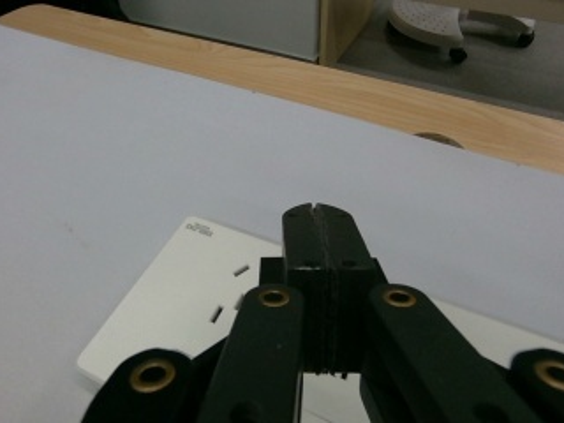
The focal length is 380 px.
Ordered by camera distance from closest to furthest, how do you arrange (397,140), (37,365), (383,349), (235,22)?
(383,349)
(37,365)
(397,140)
(235,22)

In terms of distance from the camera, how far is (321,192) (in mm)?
238

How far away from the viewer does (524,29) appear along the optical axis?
1588 millimetres

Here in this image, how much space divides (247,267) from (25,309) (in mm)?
117

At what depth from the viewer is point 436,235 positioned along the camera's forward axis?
0.704 ft

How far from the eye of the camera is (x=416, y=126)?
314 mm

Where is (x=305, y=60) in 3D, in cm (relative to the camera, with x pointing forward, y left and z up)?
(143.5, -8.9, 56.6)

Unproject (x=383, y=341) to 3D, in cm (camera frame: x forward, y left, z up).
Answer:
(6.5, -1.7, -2.2)

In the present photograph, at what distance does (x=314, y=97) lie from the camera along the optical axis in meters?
0.34

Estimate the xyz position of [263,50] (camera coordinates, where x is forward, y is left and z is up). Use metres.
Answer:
(1.467, 0.071, 0.619)

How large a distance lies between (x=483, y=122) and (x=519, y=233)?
0.14 meters

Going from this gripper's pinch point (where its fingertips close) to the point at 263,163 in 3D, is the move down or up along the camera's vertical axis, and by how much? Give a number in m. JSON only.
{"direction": "up", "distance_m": 0.039}

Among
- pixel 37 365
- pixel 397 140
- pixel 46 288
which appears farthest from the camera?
pixel 397 140

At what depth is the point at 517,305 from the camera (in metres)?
0.19

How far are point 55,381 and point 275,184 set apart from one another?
153 millimetres

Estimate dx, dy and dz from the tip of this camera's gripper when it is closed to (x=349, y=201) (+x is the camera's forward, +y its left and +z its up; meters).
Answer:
(0.120, -0.032, 0.012)

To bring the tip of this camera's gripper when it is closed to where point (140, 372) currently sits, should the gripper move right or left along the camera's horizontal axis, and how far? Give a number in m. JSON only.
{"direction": "left", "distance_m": 0.030}

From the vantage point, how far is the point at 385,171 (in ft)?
0.82

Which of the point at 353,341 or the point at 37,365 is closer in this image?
the point at 353,341

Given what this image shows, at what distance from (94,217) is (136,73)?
16.8 centimetres

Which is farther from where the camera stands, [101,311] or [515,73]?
[515,73]

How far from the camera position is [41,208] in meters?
0.23

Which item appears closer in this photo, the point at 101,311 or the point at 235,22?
the point at 101,311

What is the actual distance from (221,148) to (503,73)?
5.225 feet

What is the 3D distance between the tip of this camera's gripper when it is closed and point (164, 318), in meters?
0.08

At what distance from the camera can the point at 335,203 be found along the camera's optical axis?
0.23 m

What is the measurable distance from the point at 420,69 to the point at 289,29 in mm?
545
